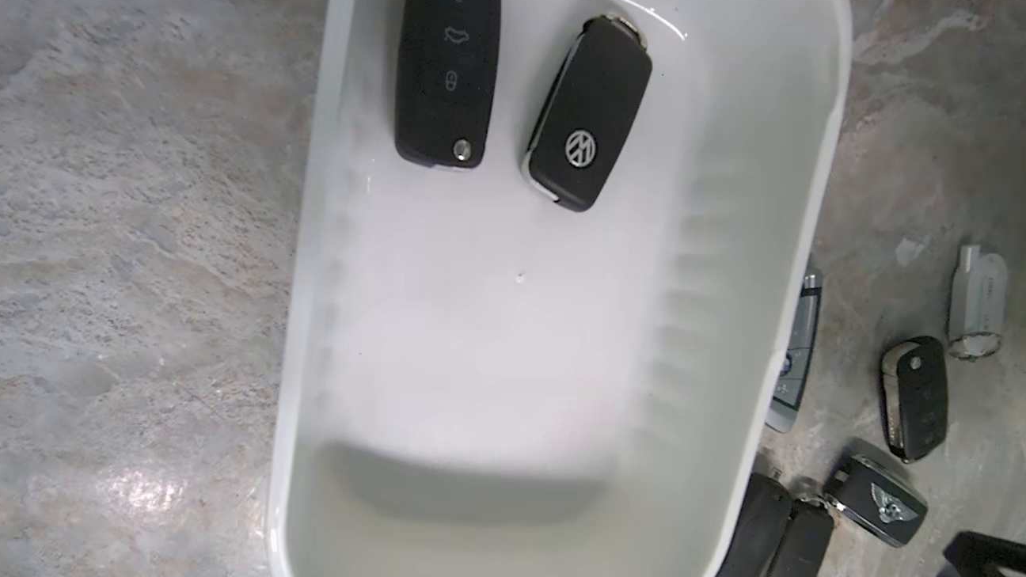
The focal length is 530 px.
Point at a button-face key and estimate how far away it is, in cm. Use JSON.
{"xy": [447, 56], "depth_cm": 18.3}
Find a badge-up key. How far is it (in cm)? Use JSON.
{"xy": [590, 113], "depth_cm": 20.2}
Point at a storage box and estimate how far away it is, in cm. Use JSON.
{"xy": [829, 140], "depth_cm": 17.9}
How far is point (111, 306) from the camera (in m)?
0.18
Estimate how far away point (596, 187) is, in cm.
20.9
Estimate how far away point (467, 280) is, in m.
0.22
